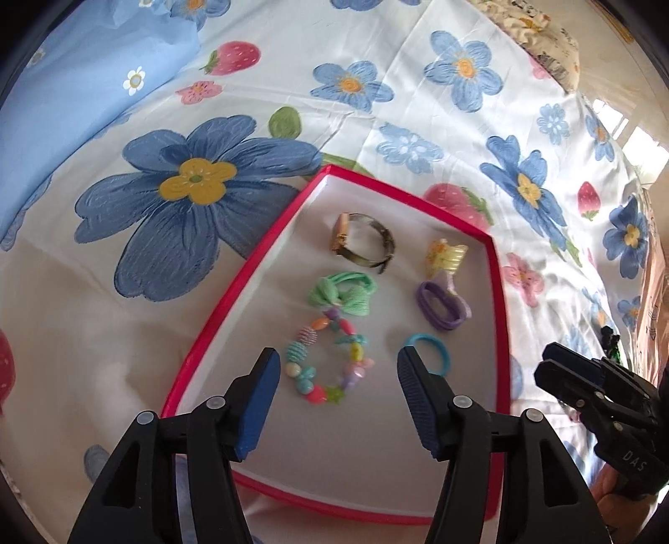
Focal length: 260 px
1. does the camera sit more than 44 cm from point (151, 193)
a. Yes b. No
b
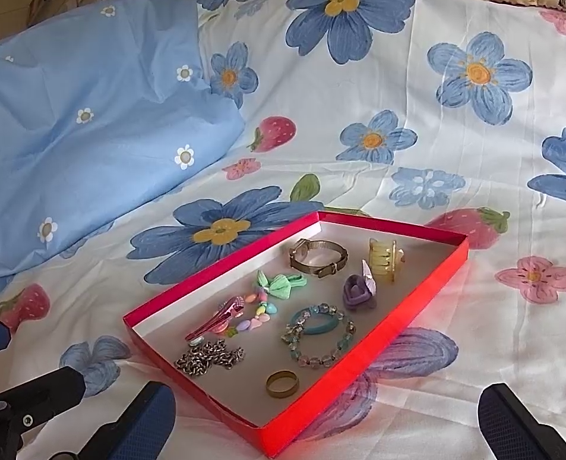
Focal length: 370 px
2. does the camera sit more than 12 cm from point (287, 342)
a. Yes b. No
a
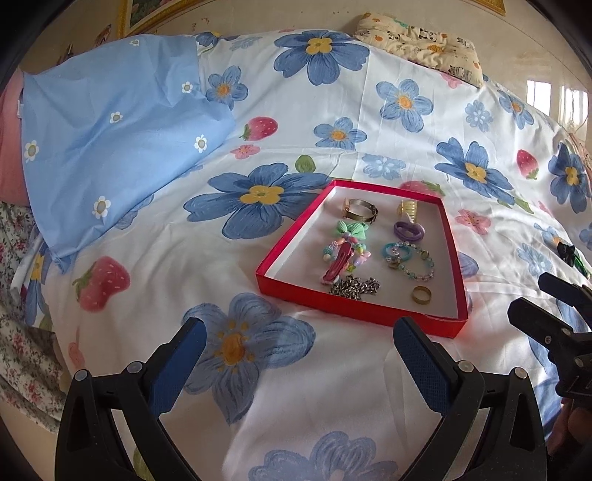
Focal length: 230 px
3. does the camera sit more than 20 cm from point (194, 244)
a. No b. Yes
b
